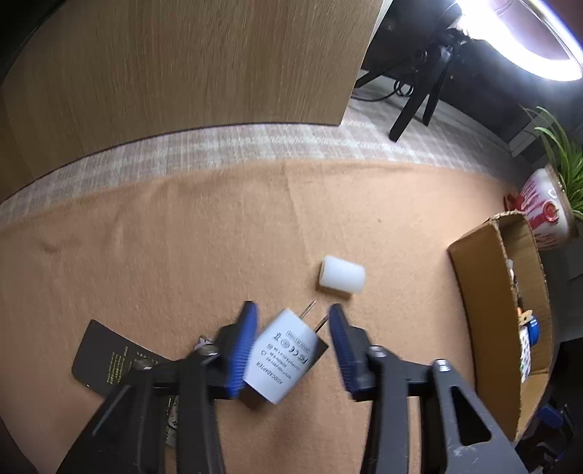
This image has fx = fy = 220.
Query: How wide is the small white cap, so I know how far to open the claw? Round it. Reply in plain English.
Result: The true width of the small white cap is 2cm.
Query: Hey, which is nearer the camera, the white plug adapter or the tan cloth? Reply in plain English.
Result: The nearer to the camera, of the white plug adapter and the tan cloth, is the white plug adapter.
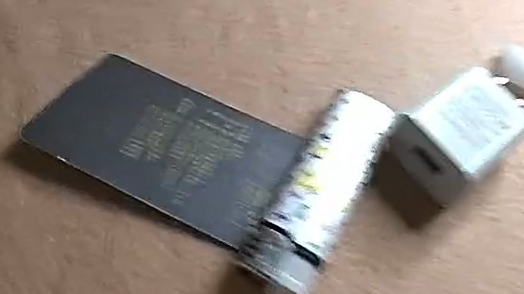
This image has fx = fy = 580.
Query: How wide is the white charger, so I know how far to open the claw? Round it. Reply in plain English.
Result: The true width of the white charger is 3cm.
